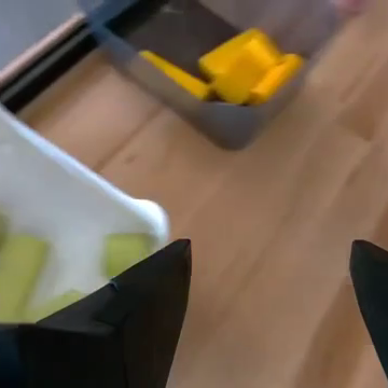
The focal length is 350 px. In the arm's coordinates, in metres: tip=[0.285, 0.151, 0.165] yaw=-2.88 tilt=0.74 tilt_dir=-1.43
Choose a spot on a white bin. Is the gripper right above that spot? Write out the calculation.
White bin: at (28, 185)
Where the gripper would land: (235, 306)
Offset right in the image: about -0.170 m
Offset up in the image: about 0.093 m
Image right, in the arm's axes = (cos(yaw), sin(yaw)) = (cos(-2.88), sin(-2.88)) = (-0.966, -0.259)
Image up, in the arm's axes = (-sin(yaw), cos(yaw)) = (0.259, -0.966)
Move = offset right * image right + offset up * image up = -0.170 * (-0.966, -0.259) + 0.093 * (0.259, -0.966) = (0.188, -0.046) m
Goal = tip + move = (0.285, 0.151) + (0.188, -0.046) = (0.473, 0.105) m
Distance to move = sqrt(0.188^2 + (-0.046)^2) = 0.194 m
Lined up (within 0.02 m)? 0.194 >= 0.02, so no
